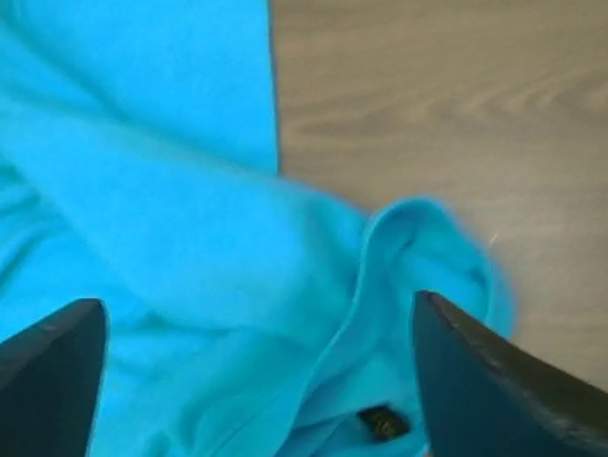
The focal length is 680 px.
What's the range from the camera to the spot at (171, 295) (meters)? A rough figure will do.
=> about 0.28 meters
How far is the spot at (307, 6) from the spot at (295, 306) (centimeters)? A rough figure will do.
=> about 14 centimeters
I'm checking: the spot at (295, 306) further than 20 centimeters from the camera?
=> yep
